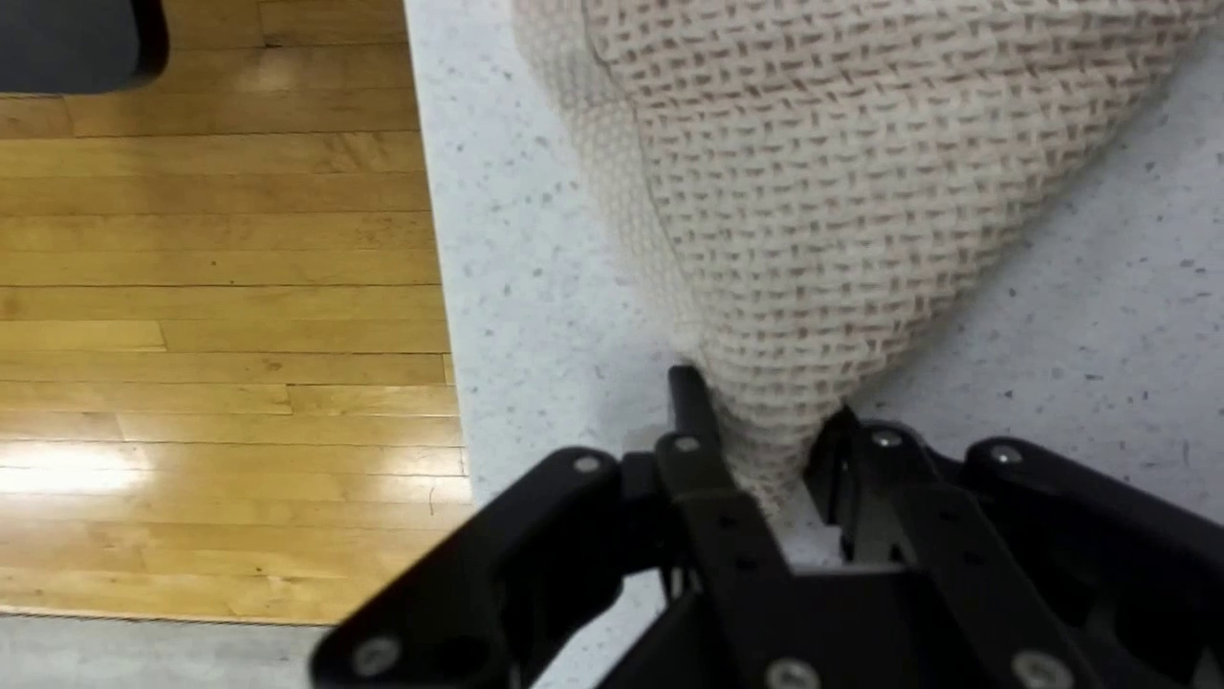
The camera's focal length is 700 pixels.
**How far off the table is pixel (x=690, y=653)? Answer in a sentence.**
Pixel (x=690, y=653) is 9.4 cm above the table.

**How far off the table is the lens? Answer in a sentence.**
The camera is 15.6 cm above the table.

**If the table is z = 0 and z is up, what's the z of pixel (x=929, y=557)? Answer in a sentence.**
Pixel (x=929, y=557) is 8.2 cm above the table.

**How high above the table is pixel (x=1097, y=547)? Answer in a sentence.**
Measured up from the table, pixel (x=1097, y=547) is at 6.4 cm.

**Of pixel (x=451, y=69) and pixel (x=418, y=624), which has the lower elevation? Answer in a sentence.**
Of pixel (x=451, y=69) and pixel (x=418, y=624), pixel (x=451, y=69) is lower.

